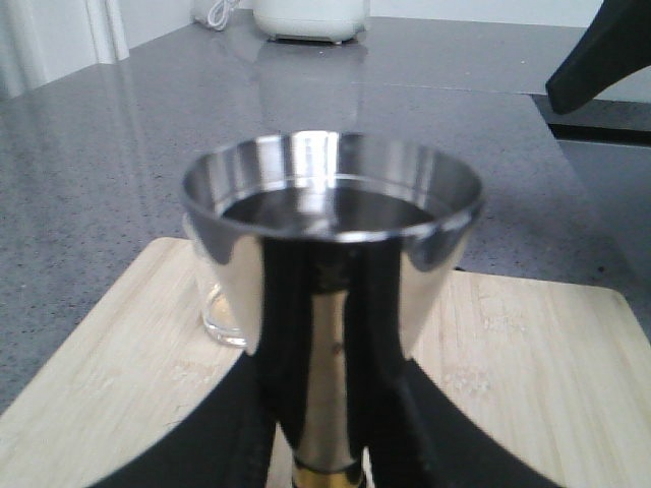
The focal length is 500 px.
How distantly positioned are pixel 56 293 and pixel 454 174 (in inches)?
11.06

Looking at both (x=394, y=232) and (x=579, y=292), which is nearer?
(x=394, y=232)

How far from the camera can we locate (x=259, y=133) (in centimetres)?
53.3

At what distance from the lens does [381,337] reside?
7.1 cm

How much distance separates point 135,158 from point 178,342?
0.276 m

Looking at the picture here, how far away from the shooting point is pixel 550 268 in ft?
1.093

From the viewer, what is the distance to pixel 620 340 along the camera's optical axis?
0.816 feet

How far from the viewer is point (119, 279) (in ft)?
0.920

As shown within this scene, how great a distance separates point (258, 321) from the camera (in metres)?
0.072

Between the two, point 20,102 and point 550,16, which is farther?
point 550,16

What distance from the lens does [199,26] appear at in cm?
102.6

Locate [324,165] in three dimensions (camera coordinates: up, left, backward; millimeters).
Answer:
(11, 0, -98)

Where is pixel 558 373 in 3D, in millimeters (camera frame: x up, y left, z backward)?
(-68, -105, -229)

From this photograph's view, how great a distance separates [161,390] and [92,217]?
0.665 ft

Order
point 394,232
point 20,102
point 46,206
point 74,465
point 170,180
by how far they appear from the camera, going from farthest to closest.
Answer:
point 20,102 > point 170,180 > point 46,206 > point 74,465 > point 394,232

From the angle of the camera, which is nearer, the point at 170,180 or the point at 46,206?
the point at 46,206

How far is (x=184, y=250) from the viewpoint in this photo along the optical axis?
1.002 ft

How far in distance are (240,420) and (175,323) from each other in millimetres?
188

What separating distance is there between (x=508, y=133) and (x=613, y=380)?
1.232 feet

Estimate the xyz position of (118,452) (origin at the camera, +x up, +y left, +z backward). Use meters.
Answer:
(-0.086, 0.078, -0.189)

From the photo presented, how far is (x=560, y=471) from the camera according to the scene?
0.188m

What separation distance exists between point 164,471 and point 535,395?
196mm

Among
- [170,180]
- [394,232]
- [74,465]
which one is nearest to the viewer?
[394,232]
